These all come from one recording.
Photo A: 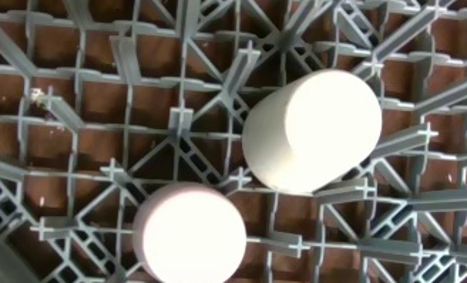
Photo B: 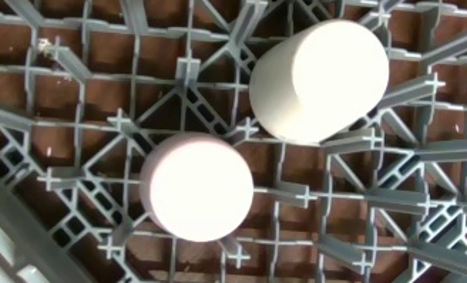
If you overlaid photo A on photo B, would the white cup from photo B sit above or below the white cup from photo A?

above

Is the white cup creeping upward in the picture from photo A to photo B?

yes

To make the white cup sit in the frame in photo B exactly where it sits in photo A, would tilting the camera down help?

no

